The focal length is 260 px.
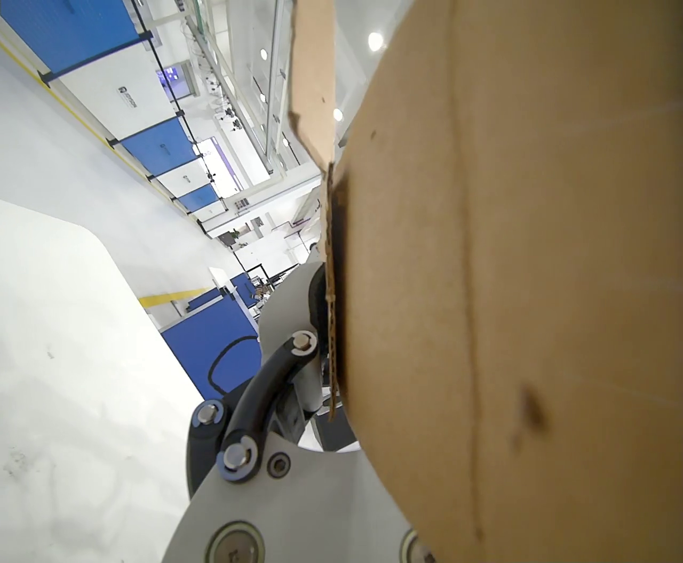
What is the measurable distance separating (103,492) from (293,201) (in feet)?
18.718

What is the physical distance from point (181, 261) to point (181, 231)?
1300 mm

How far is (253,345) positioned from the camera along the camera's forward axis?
1124 millimetres

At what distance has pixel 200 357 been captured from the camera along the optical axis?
3.480ft

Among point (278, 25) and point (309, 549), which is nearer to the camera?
point (309, 549)

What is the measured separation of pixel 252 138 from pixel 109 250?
4.376 m

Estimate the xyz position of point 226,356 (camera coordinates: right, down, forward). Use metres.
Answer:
(-0.457, 0.294, 1.093)

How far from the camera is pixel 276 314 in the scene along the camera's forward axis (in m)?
0.102

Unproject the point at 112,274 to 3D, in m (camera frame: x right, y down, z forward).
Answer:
(-0.460, -0.029, 0.514)

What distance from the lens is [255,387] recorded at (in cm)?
7.4

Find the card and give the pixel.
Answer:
(506,266)

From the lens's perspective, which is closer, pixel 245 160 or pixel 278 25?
pixel 278 25

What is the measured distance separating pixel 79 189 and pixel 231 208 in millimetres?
3352

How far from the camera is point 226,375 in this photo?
1096 mm

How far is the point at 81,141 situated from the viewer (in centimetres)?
243.3

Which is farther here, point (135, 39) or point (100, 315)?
point (135, 39)

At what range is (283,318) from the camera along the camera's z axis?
0.101 m

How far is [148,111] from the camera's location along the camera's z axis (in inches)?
125.98
